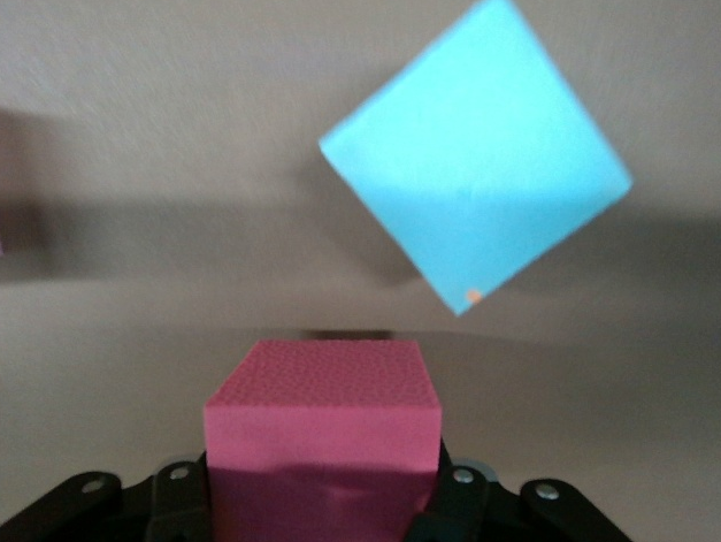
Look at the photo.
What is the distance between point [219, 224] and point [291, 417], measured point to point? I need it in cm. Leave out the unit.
10.0
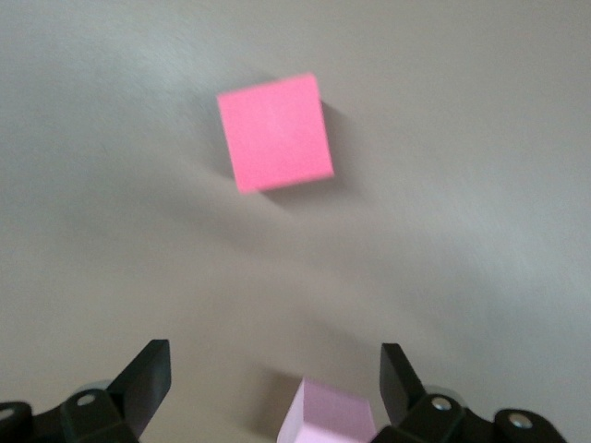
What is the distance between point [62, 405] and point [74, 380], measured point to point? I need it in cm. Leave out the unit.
25.7
